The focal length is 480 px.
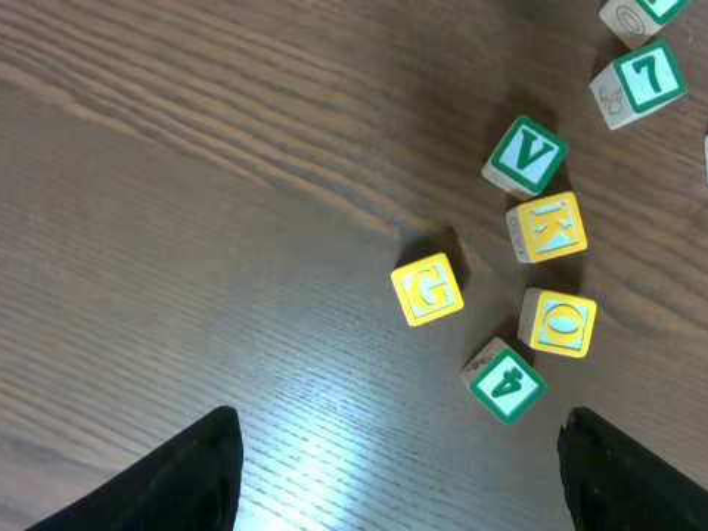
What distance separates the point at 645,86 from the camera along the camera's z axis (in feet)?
0.742

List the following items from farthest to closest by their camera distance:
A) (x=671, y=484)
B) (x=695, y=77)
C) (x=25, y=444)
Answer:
(x=25, y=444)
(x=695, y=77)
(x=671, y=484)

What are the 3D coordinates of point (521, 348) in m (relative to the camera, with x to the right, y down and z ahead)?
(0.095, 0.047, 0.264)

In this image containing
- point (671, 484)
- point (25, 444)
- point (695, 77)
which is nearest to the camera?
point (671, 484)

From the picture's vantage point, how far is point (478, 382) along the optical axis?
23.8 cm

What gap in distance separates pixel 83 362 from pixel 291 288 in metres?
0.130

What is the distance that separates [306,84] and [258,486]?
0.232 m

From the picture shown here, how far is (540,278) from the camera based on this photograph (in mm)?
262

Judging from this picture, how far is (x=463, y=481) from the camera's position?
269 millimetres

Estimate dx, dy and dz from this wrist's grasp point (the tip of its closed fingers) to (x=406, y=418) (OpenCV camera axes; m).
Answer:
(0.022, 0.053, 0.177)

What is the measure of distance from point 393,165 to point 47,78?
0.206m

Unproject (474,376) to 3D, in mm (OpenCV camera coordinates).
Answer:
(62, 57, 242)

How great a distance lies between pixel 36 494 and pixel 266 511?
0.448ft

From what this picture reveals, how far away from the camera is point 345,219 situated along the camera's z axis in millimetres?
274

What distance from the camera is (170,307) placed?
28.6 cm

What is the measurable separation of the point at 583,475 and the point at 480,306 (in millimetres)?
188

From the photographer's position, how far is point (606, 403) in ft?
0.850

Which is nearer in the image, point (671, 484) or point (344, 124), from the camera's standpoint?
point (671, 484)

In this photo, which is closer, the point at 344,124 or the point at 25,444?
the point at 344,124

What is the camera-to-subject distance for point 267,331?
280 mm

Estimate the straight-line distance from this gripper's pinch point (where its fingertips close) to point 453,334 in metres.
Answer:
0.180

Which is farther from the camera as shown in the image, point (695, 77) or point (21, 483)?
point (21, 483)

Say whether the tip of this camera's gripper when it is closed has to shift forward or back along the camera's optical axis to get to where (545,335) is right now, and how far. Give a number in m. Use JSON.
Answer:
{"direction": "forward", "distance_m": 0.138}

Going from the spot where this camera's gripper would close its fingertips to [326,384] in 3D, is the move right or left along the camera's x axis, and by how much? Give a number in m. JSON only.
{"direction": "left", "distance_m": 0.023}

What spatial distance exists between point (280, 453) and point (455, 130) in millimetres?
210

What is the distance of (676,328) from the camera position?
254 mm

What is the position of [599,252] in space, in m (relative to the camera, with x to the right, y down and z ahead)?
(0.138, -0.007, 0.258)
